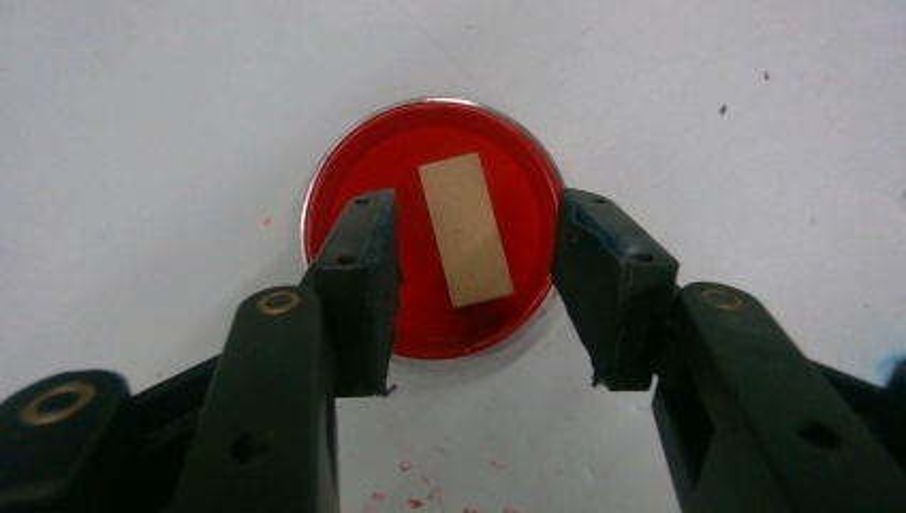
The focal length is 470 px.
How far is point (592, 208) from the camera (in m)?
0.10
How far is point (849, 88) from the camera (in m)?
0.15
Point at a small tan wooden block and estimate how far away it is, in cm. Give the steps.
Location: (454, 187)
Edge pixels: (448, 158), (483, 300)
Size in the image = √((483 − 448)² + (300 − 158)²) = 146 px
Real size ≈ 3.2 cm
Distance from the camera = focal length × real size / size in the image = 470 × 3.2 / 146 = 10.3 cm
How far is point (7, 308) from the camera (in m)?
0.15
